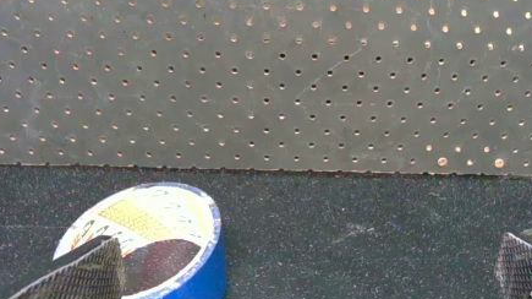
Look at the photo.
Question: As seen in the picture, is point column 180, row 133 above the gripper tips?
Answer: yes

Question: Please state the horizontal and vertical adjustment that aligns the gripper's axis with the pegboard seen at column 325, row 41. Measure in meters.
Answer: right: 0.007 meters; down: 0.022 meters

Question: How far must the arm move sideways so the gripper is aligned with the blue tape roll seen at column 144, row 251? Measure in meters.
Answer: left: 0.118 meters

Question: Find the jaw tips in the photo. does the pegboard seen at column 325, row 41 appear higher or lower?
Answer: higher

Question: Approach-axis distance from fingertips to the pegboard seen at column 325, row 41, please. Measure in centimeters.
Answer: 23.2 centimeters

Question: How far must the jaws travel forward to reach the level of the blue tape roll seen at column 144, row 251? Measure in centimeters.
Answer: 12.5 centimeters

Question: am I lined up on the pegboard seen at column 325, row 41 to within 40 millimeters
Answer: yes

